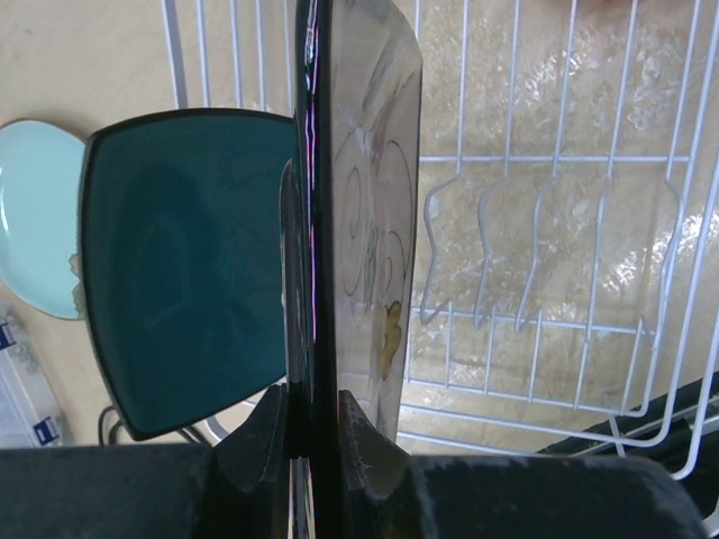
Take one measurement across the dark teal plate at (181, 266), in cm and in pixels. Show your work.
Physical span ≈ 17.9 cm
Edge pixels: (176, 427), (190, 110)
Span in pixels = √((190 - 176)² + (427 - 110)²) = 317 px
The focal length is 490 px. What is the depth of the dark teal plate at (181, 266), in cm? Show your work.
Distance from the camera = focal length · physical span / span in pixels = 490 · 17.9 / 317 = 27.7 cm
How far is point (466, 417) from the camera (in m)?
0.36
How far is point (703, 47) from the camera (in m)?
0.28
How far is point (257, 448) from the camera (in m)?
0.09
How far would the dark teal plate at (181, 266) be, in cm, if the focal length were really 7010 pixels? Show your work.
Distance from the camera = focal length · physical span / span in pixels = 7010 · 17.9 / 317 = 395.8 cm
